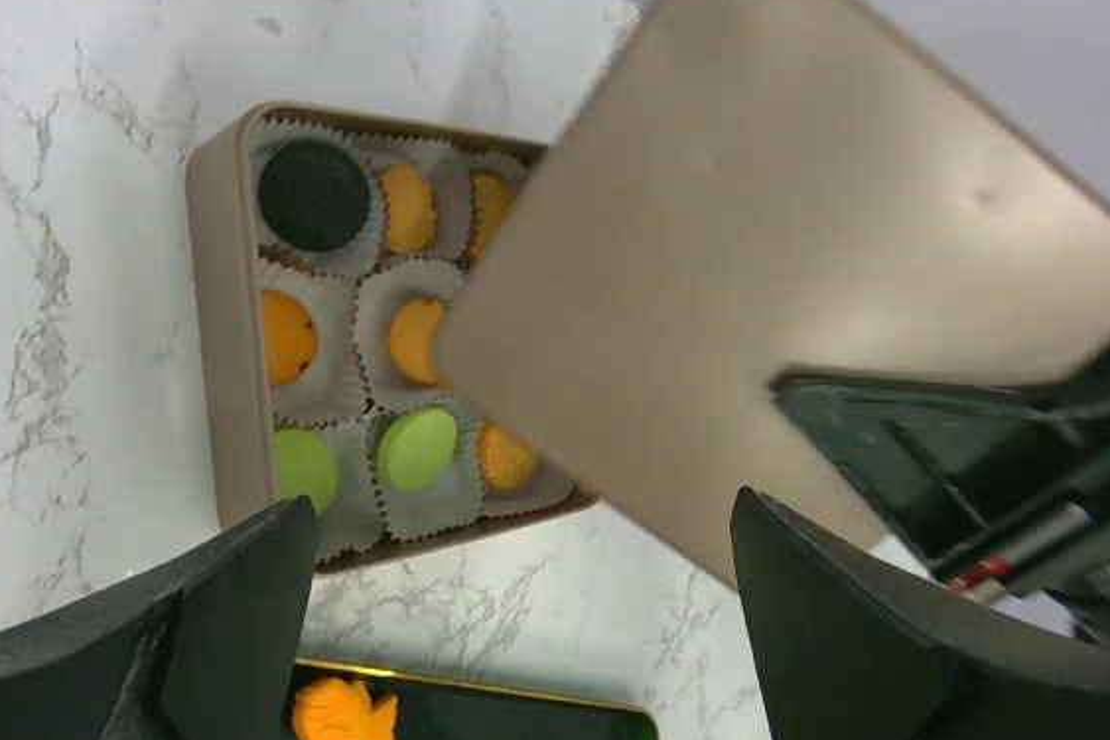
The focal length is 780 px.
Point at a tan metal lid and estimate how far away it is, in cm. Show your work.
Position in the image: (777, 194)
Endpoints: (613, 502), (955, 83)
Apparent span = sqrt((955 - 613)^2 + (502 - 83)^2) = 541 px
True span ≈ 17.7 cm
Distance = focal length * true span / apparent span = 780 * 17.7 / 541 = 25.5 cm
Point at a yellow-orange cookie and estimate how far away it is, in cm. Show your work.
Position in the image: (409, 194)
Endpoints: (405, 164), (413, 250)
Apparent span = sqrt((413 - 405)^2 + (250 - 164)^2) = 86 px
True span ≈ 4.0 cm
Distance = focal length * true span / apparent span = 780 * 4.0 / 86 = 36.3 cm
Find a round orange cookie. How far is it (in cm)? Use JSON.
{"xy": [509, 460], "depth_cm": 41.2}
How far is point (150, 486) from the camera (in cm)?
31.2
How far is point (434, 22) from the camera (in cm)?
39.8
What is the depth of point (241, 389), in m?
0.292
